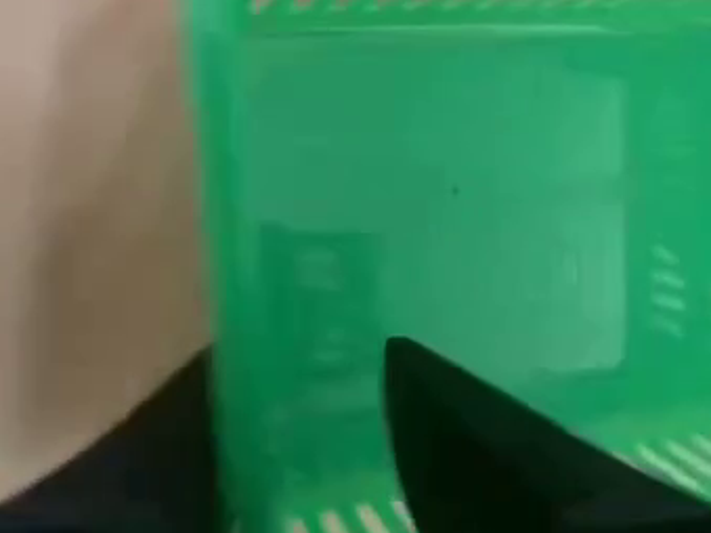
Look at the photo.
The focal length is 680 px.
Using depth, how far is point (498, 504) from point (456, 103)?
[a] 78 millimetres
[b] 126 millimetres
a
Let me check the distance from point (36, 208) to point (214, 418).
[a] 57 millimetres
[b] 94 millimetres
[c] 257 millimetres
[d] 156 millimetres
a
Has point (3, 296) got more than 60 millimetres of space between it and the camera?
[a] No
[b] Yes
b
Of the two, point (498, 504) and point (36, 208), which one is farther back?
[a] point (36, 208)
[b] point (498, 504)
a
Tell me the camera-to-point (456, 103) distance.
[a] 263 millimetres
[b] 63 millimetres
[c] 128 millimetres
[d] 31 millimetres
c
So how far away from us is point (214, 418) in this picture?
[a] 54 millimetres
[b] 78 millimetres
b
